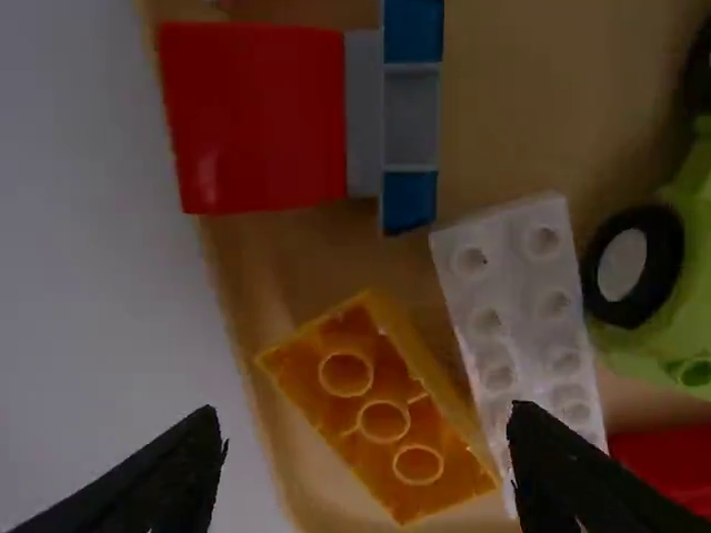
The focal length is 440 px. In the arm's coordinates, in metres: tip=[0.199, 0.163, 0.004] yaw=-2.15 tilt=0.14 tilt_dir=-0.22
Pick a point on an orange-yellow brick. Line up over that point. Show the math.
Orange-yellow brick: at (367, 414)
Spot straight below the gripper: (369, 395)
Gap right in the picture ≈ -0.001 m
Gap up in the picture ≈ -0.008 m
Picture right, in the arm's axes = (cos(yaw), sin(yaw)) = (cos(-2.15), sin(-2.15)) = (-0.547, -0.837)
Picture up, in the arm's axes = (-sin(yaw), cos(yaw)) = (0.837, -0.547)
Move = gap right × picture right + gap up × picture up = -0.001 × (-0.547, -0.837) + (-0.008) × (0.837, -0.547) = (-0.006, 0.005) m
Goal = tip + move = (0.199, 0.163) + (-0.006, 0.005) = (0.193, 0.168) m
Distance to move = √((-0.006)² + 0.005²) = 0.008 m
Already lined up (within 0.02 m)? 0.008 < 0.02, so yes
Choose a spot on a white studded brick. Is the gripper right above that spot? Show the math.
White studded brick: at (522, 305)
Spot straight below the gripper: (369, 395)
Gap right in the picture ≈ 0.037 m
Gap up in the picture ≈ 0.020 m
Picture right, in the arm's axes = (cos(yaw), sin(yaw)) = (cos(-2.15), sin(-2.15)) = (-0.547, -0.837)
Picture up, in the arm's axes = (-sin(yaw), cos(yaw)) = (0.837, -0.547)
Move = gap right × picture right + gap up × picture up = 0.037 × (-0.547, -0.837) + 0.020 × (0.837, -0.547) = (-0.003, -0.042) m
Goal = tip + move = (0.199, 0.163) + (-0.003, -0.042) = (0.196, 0.121) m
Distance to move = √((-0.003)² + (-0.042)²) = 0.042 m
Lined up (within 0.02 m)? 0.042 ≥ 0.02, so no
